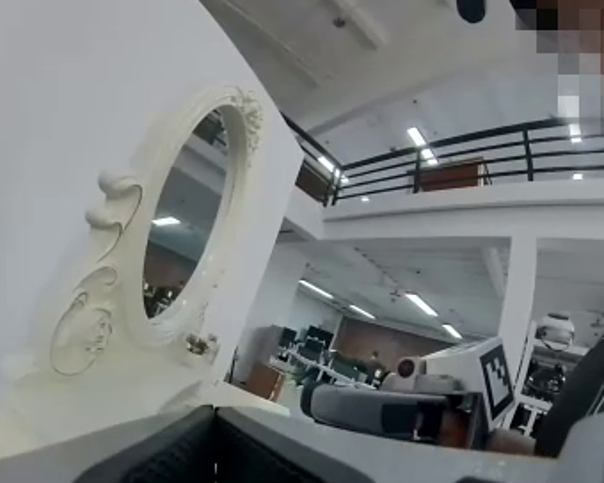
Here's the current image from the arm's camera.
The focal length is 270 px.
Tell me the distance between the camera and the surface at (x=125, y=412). Its depth is about 27cm.
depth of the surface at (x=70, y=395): It's about 23cm away.
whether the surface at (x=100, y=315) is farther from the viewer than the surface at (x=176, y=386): No
